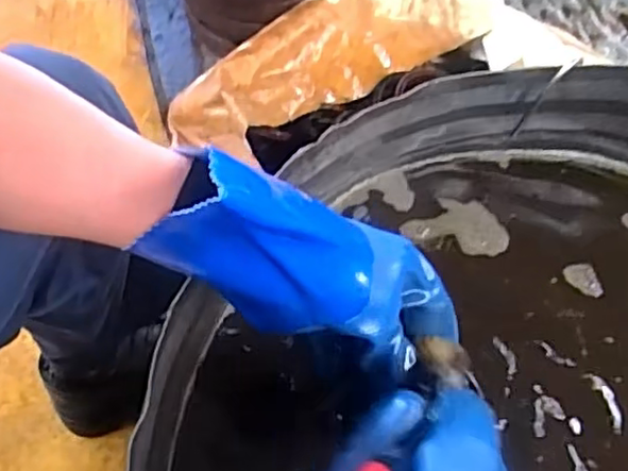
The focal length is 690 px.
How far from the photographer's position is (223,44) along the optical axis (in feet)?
3.282

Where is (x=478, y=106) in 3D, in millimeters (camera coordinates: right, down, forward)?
(127, -99, 536)

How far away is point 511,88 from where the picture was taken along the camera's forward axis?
0.518 metres

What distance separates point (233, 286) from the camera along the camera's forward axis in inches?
15.20

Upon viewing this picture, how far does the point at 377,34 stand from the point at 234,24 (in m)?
0.202

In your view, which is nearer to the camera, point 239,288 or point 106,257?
point 239,288

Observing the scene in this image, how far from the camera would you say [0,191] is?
345 mm

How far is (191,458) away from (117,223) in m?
0.200

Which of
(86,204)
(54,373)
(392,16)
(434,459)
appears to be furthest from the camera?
(392,16)

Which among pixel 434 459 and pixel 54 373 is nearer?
pixel 434 459

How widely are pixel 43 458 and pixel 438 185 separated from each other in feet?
1.729

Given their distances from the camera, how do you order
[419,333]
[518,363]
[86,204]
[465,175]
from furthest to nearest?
[465,175], [518,363], [419,333], [86,204]

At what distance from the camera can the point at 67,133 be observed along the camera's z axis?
0.348 metres

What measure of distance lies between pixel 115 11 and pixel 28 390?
0.616 m

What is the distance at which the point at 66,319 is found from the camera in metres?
0.513

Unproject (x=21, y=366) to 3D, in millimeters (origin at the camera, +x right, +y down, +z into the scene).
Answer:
(-353, 158, 832)

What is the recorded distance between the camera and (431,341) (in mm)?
438

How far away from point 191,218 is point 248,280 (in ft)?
0.177

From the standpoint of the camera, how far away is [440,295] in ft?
1.419

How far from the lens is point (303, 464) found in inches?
18.11

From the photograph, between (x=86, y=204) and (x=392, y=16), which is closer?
(x=86, y=204)

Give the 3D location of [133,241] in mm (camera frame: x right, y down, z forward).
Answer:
(-98, 3, 374)

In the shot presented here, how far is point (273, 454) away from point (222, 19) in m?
0.673
